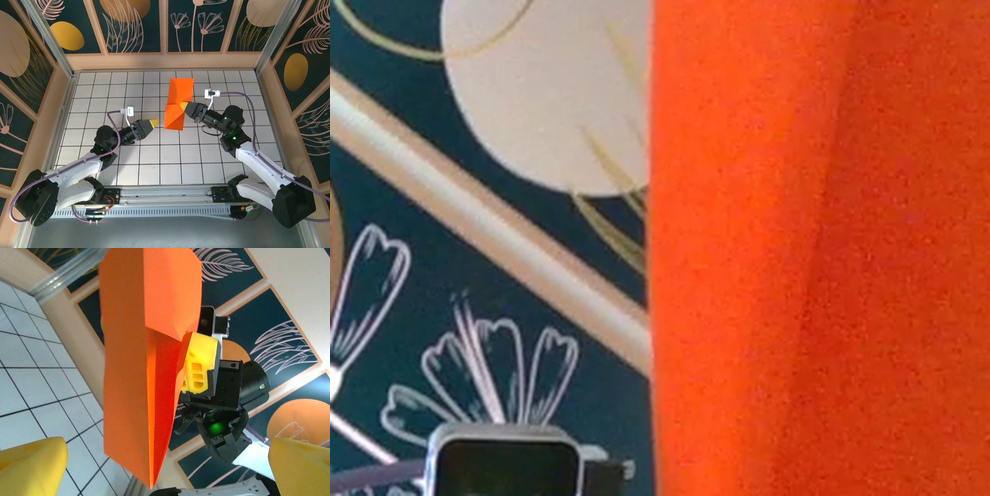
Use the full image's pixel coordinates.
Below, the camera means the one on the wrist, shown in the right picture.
### Say the depth of point (357, 21). In millimetres, please.
731

### Say the depth of point (397, 121). In millimetres, please.
737

### Say the depth of point (355, 137). In millimetres, please.
729

